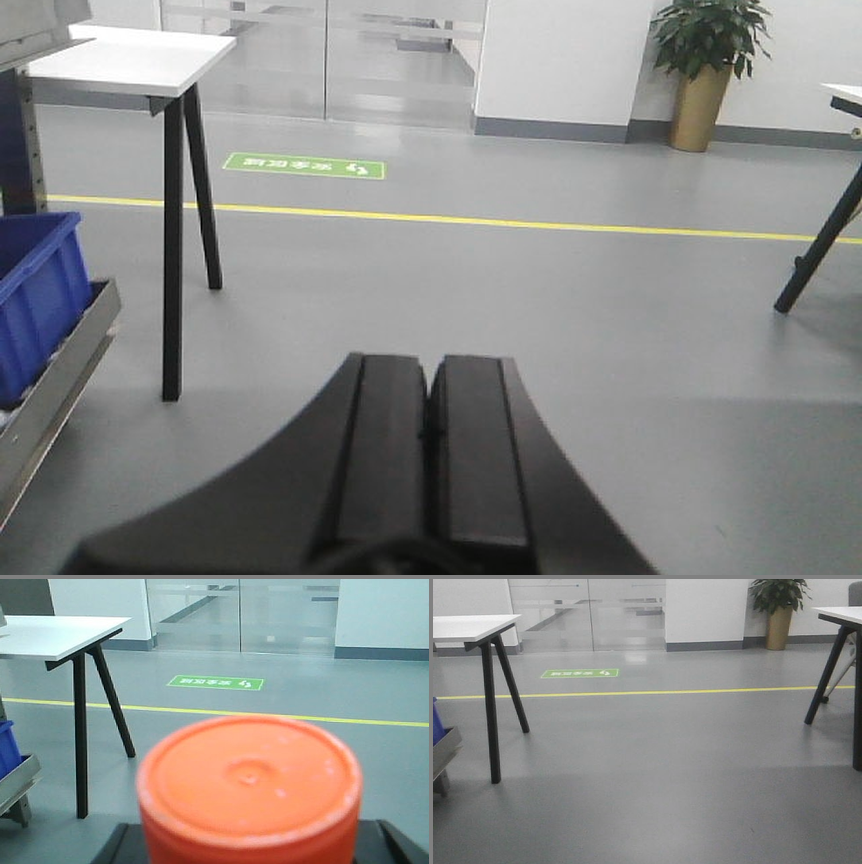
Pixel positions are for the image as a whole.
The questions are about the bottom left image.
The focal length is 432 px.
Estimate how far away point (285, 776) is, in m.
0.084
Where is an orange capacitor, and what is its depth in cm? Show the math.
Position in the image: (248, 800)
Edges: (145, 835), (356, 835)
Size in the image = 356 - 145 = 211 px
Real size ≈ 3.9 cm
Distance = focal length × real size / size in the image = 432 × 3.9 / 211 = 8.0 cm
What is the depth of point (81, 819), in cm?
182.1
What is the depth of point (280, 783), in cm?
8.3
